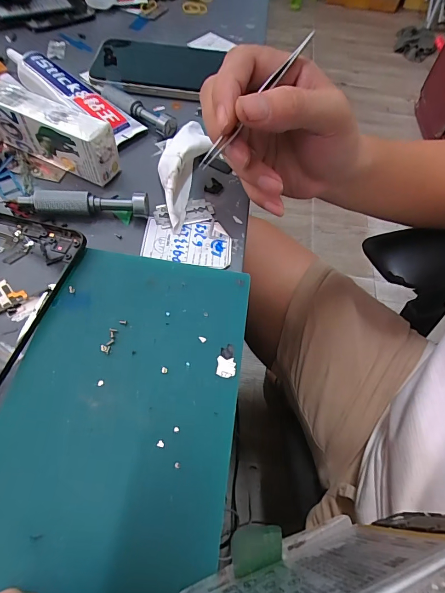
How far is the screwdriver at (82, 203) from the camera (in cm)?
23.4
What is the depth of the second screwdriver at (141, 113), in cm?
29.3
